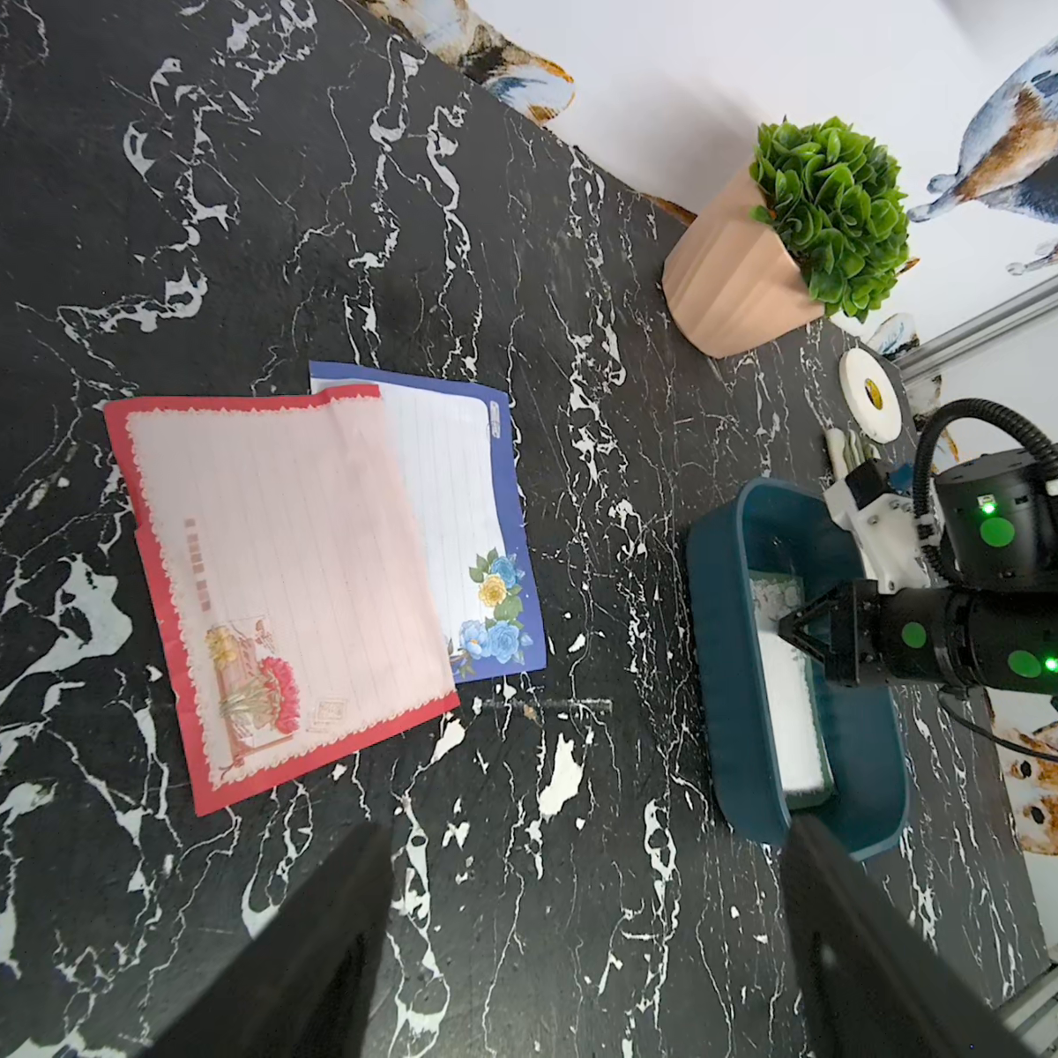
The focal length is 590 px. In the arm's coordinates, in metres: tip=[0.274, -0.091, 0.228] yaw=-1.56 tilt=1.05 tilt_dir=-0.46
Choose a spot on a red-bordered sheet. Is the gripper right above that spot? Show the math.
Red-bordered sheet: at (277, 534)
Spot straight below the gripper: (276, 819)
Offset right in the image: about -0.024 m
Offset up in the image: about 0.112 m
Image right, in the arm's axes = (cos(yaw), sin(yaw)) = (cos(-1.56), sin(-1.56)) = (0.011, -1.000)
Image up, in the arm's axes = (-sin(yaw), cos(yaw)) = (1.000, 0.011)
Move = offset right * image right + offset up * image up = -0.024 * (0.011, -1.000) + 0.112 * (1.000, 0.011) = (0.112, 0.025) m
Goal = tip + move = (0.274, -0.091) + (0.112, 0.025) = (0.386, -0.066) m
Distance to move = sqrt(0.112^2 + 0.025^2) = 0.115 m
Lined up (within 0.02 m)? 0.115 >= 0.02, so no
